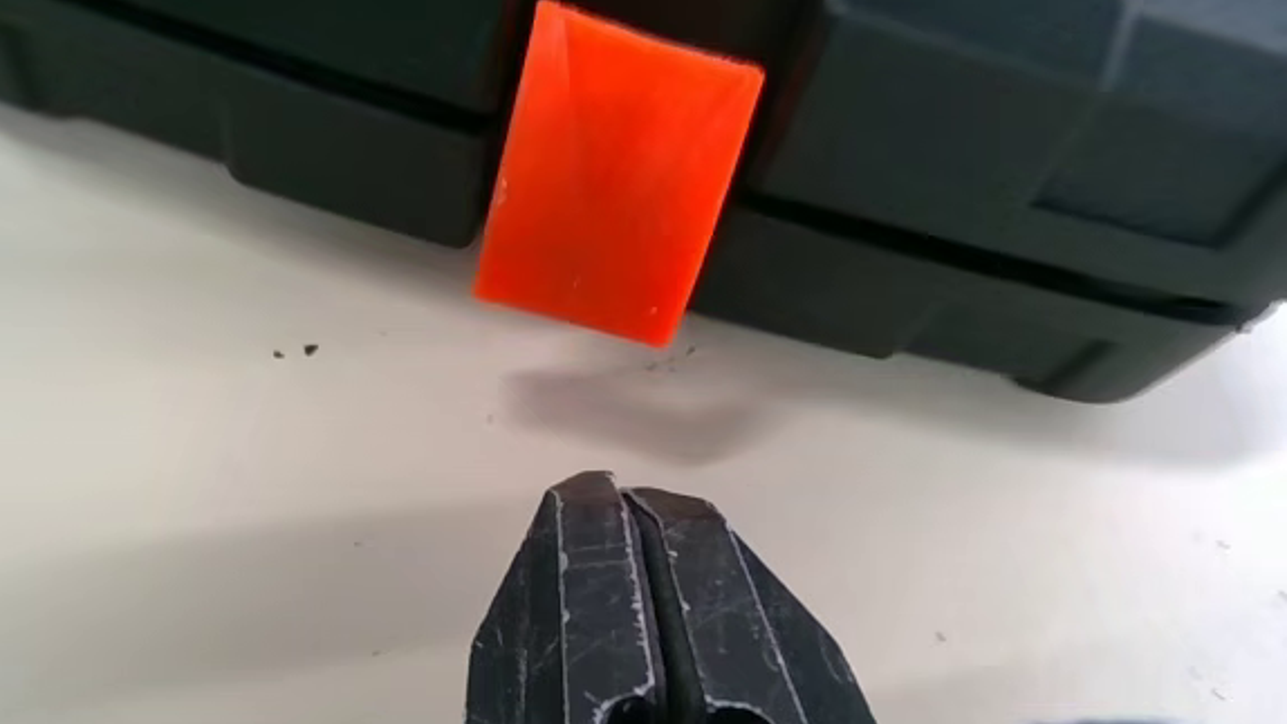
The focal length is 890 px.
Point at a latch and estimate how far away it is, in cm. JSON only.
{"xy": [619, 173], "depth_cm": 11.3}
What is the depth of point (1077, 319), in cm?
13.7
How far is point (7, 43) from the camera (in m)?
0.125
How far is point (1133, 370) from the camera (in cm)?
14.9
